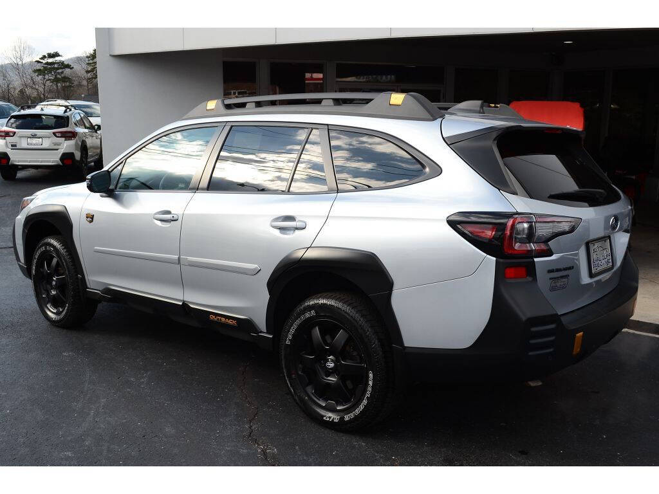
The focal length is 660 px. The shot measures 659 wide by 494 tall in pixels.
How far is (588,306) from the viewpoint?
3422 mm

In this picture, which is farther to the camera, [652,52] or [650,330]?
[652,52]

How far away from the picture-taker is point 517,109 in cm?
794

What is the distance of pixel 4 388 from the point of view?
169 inches

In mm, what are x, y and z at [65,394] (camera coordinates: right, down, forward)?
(-1668, 935, 4203)

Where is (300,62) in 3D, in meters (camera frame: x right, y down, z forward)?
(-0.60, -3.86, 13.91)

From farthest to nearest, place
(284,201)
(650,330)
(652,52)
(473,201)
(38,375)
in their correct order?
(652,52)
(650,330)
(38,375)
(284,201)
(473,201)

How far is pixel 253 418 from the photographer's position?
12.7 feet

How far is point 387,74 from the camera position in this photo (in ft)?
47.1

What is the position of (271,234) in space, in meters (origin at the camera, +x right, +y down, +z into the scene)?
(-0.33, -0.07, 3.80)

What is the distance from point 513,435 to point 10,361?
351 centimetres

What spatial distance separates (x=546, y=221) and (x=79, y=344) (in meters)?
3.68

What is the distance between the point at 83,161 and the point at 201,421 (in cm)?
1358

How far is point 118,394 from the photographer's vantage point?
4.20m

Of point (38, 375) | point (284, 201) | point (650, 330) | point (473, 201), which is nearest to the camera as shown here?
point (473, 201)

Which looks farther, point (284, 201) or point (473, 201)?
point (284, 201)

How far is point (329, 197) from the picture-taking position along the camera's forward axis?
12.0ft

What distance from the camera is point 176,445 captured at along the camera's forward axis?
3.53 metres

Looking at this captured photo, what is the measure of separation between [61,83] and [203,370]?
62983mm

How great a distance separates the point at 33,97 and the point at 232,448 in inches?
2672

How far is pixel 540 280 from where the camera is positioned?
3123mm

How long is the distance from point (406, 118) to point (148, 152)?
83.2 inches

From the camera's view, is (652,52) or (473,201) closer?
(473,201)
